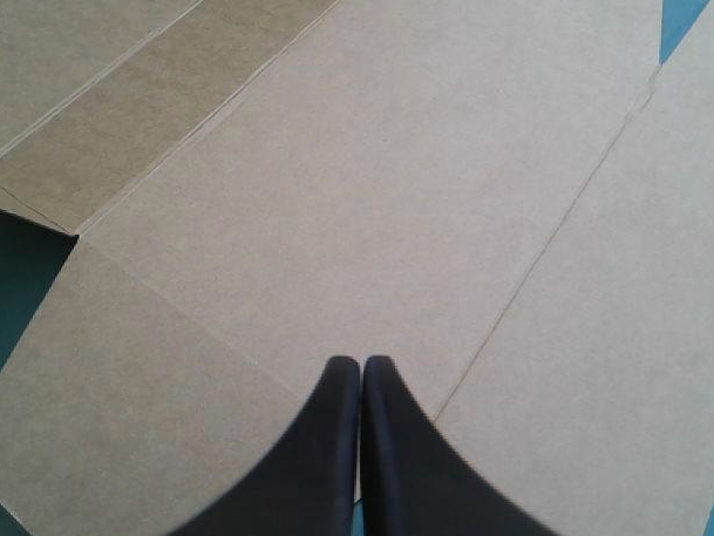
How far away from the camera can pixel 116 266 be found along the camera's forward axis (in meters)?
0.282

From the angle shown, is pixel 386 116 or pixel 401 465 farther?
pixel 386 116

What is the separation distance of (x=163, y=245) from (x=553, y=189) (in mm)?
197

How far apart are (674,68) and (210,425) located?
31.3 centimetres

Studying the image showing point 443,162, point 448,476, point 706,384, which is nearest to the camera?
point 448,476

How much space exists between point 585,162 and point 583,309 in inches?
3.35

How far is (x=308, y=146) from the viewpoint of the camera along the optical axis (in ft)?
1.031

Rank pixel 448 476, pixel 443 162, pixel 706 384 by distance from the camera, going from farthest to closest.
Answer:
pixel 443 162
pixel 706 384
pixel 448 476

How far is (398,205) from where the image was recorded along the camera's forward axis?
0.292 metres

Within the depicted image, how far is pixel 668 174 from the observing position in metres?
0.294

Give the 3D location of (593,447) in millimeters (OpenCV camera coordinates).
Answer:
(93, 70, 232)

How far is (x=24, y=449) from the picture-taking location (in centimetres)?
24.2

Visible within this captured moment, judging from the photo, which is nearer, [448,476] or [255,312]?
[448,476]

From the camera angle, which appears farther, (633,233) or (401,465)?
(633,233)

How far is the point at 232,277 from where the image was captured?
0.907ft

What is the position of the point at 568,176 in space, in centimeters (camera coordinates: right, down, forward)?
(10.8, -4.7, 29.7)

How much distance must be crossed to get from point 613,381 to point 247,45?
278mm

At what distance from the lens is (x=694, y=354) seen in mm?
249

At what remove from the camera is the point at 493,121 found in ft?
1.039

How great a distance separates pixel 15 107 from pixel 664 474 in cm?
38.0

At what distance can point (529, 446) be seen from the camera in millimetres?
233

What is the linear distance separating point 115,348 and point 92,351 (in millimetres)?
10

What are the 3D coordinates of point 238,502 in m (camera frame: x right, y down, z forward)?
(-0.014, 0.028, 0.070)
